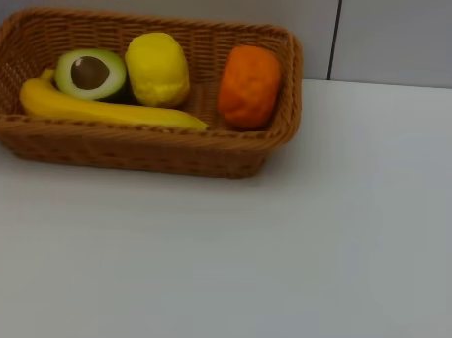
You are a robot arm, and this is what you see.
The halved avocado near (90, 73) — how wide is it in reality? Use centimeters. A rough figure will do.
7 centimetres.
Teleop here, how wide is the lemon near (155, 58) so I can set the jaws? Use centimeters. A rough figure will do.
5 centimetres.
